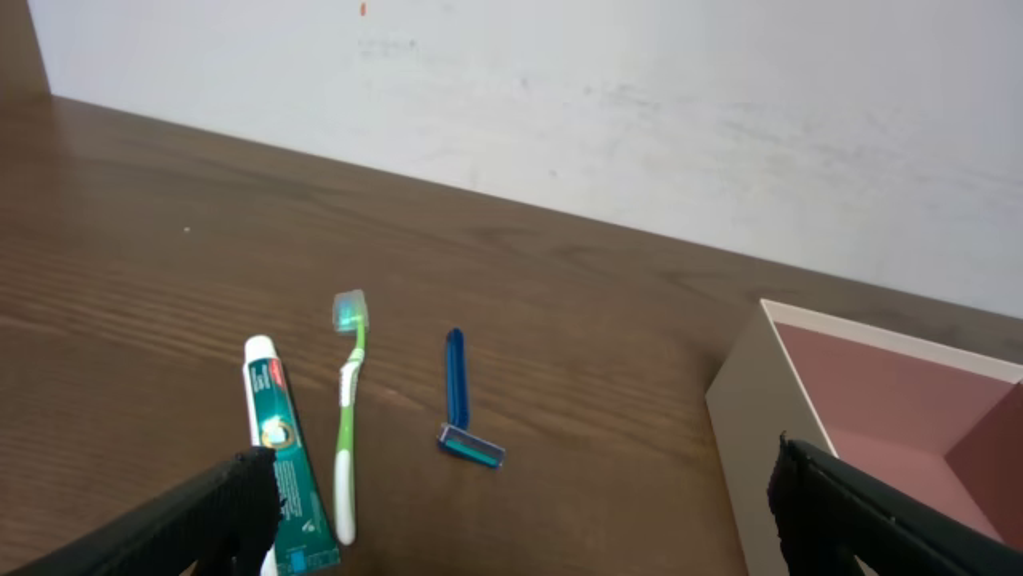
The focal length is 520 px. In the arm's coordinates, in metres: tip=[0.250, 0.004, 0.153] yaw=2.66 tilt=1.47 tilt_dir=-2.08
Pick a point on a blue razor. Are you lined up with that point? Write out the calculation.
Blue razor: at (461, 405)
Spot straight below the gripper: below the picture
Offset right in the picture ≈ 0.005 m
Offset up in the picture ≈ 0.173 m
Picture right, in the arm's axes = (cos(yaw), sin(yaw)) = (cos(2.66), sin(2.66)) = (-0.886, 0.463)
Picture up, in the arm's axes = (-sin(yaw), cos(yaw)) = (-0.463, -0.886)
Move = offset right × picture right + offset up × picture up = 0.005 × (-0.886, 0.463) + 0.173 × (-0.463, -0.886) = (-0.085, -0.151) m
Target = tip + move = (0.250, 0.004) + (-0.085, -0.151) = (0.165, -0.147) m
Length of the move = √((-0.085)² + (-0.151)²) = 0.173 m
Lined up (within 0.02 m)? 0.173 ≥ 0.02, so no
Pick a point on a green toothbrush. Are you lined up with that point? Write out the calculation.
Green toothbrush: at (347, 418)
Spot straight below the gripper: below the picture
Offset right in the picture ≈ -0.059 m
Offset up in the picture ≈ 0.147 m
Picture right, in the arm's axes = (cos(yaw), sin(yaw)) = (cos(2.66), sin(2.66)) = (-0.886, 0.463)
Picture up, in the arm's axes = (-sin(yaw), cos(yaw)) = (-0.463, -0.886)
Move = offset right × picture right + offset up × picture up = -0.059 × (-0.886, 0.463) + 0.147 × (-0.463, -0.886) = (-0.016, -0.158) m
Target = tip + move = (0.250, 0.004) + (-0.016, -0.158) = (0.234, -0.154) m
Length of the move = √((-0.016)² + (-0.158)²) = 0.159 m
Lined up (within 0.02 m)? 0.159 ≥ 0.02, so no
